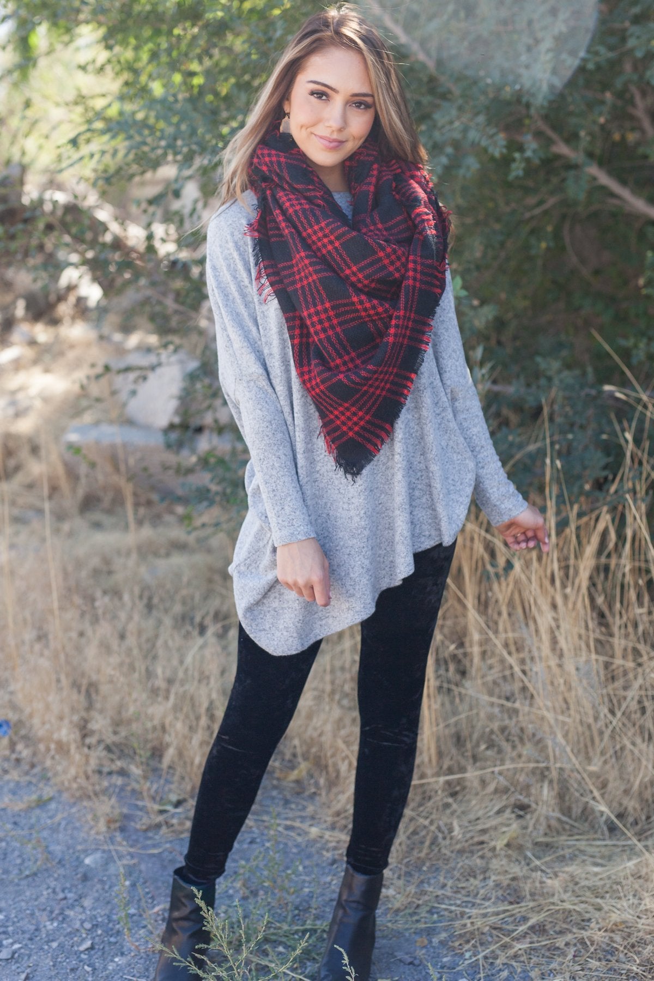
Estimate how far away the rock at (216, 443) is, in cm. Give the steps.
Endpoints: (194, 443), (235, 438)
True span ~ 22.3 cm
Apparent span = sqrt((235 - 194)**2 + (443 - 438)**2) = 41 px
Focal length ~ 860 px
Distance = focal length * true span / apparent span = 860 * 22.3 / 41 = 467.8 cm
